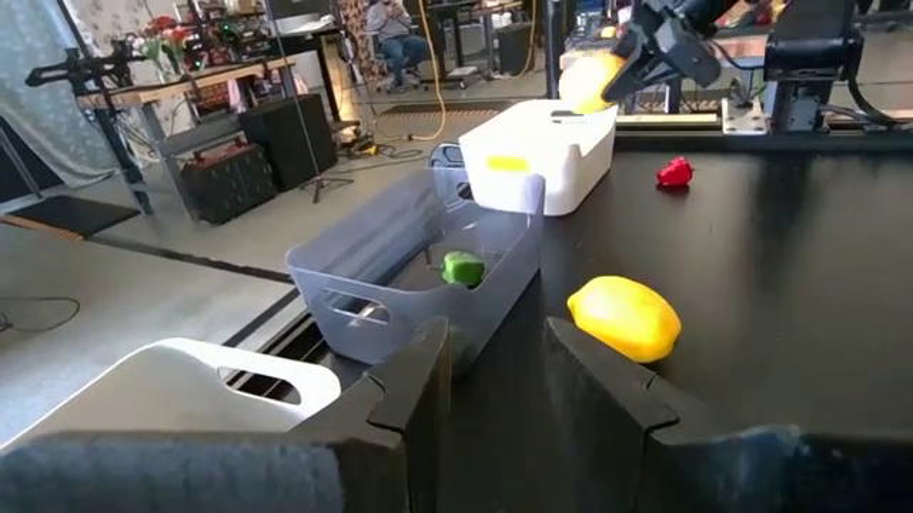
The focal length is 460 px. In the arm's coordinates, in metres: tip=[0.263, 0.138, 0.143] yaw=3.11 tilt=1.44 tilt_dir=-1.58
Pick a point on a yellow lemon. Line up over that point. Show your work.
Yellow lemon: at (619, 311)
Where the gripper would land: below the picture
Error right in the picture ≈ 0.072 m
Error up in the picture ≈ 0.149 m
Picture right, in the arm's axes = (cos(yaw), sin(yaw)) = (cos(3.11), sin(3.11)) = (-1.000, 0.032)
Picture up, in the arm's axes = (-sin(yaw), cos(yaw)) = (-0.032, -1.000)
Move = error right * picture right + error up * picture up = 0.072 * (-1.000, 0.032) + 0.149 * (-0.032, -1.000) = (-0.077, -0.147) m
Target = tip + move = (0.263, 0.138) + (-0.077, -0.147) = (0.186, -0.009) m
Distance to move = sqrt((-0.077)^2 + (-0.147)^2) = 0.166 m
Already lined up (within 0.02 m)? 0.166 >= 0.02, so no
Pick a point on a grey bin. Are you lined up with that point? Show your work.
Grey bin: at (375, 289)
Where the gripper would land: below the picture
Error right in the picture ≈ -0.073 m
Error up in the picture ≈ 0.149 m
Picture right, in the arm's axes = (cos(yaw), sin(yaw)) = (cos(3.11), sin(3.11)) = (-1.000, 0.032)
Picture up, in the arm's axes = (-sin(yaw), cos(yaw)) = (-0.032, -1.000)
Move = error right * picture right + error up * picture up = -0.073 * (-1.000, 0.032) + 0.149 * (-0.032, -1.000) = (0.068, -0.151) m
Target = tip + move = (0.263, 0.138) + (0.068, -0.151) = (0.331, -0.013) m
Distance to move = sqrt(0.068^2 + (-0.151)^2) = 0.166 m
Lined up (within 0.02 m)? 0.166 >= 0.02, so no
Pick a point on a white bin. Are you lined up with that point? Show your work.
White bin: at (518, 144)
Where the gripper would land: below the picture
Error right in the picture ≈ 0.042 m
Error up in the picture ≈ 0.408 m
Picture right, in the arm's axes = (cos(yaw), sin(yaw)) = (cos(3.11), sin(3.11)) = (-1.000, 0.032)
Picture up, in the arm's axes = (-sin(yaw), cos(yaw)) = (-0.032, -1.000)
Move = error right * picture right + error up * picture up = 0.042 * (-1.000, 0.032) + 0.408 * (-0.032, -1.000) = (-0.055, -0.407) m
Target = tip + move = (0.263, 0.138) + (-0.055, -0.407) = (0.208, -0.269) m
Distance to move = sqrt((-0.055)^2 + (-0.407)^2) = 0.411 m
Lined up (within 0.02 m)? 0.411 >= 0.02, so no
